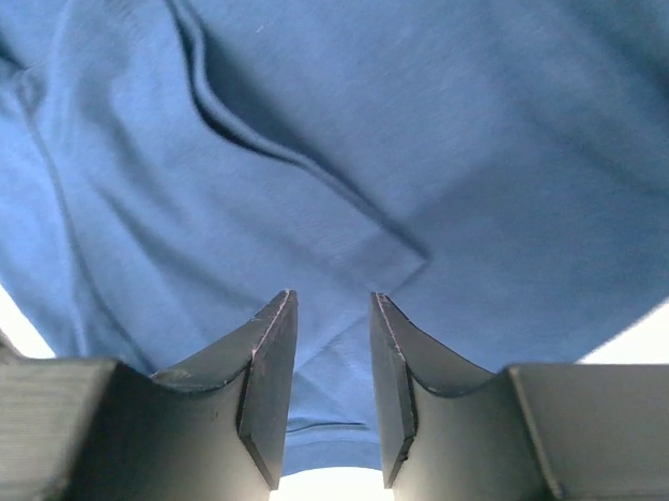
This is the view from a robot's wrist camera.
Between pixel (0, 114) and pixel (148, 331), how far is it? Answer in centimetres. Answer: 14.2 centimetres
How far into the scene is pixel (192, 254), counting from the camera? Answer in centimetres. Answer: 21.4 centimetres
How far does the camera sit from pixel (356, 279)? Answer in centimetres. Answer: 18.3 centimetres
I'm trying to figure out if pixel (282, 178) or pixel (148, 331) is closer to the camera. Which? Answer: Pixel (282, 178)
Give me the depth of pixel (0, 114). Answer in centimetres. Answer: 22.6 centimetres
